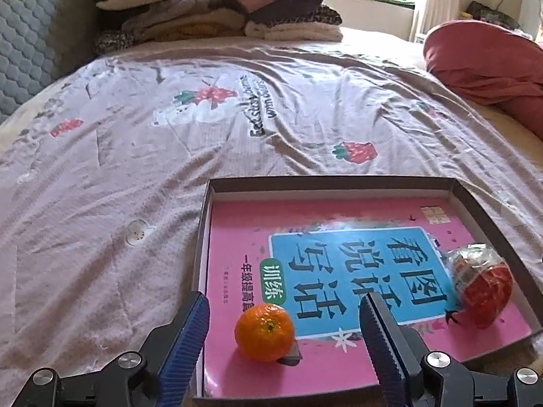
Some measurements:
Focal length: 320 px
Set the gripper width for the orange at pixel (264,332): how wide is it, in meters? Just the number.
0.040

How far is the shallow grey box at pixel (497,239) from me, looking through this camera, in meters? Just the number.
0.289

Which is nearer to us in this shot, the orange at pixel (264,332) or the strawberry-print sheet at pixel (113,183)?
orange

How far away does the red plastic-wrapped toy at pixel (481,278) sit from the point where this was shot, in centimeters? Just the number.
21.9

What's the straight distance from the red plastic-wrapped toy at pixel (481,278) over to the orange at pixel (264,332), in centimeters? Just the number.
17.6

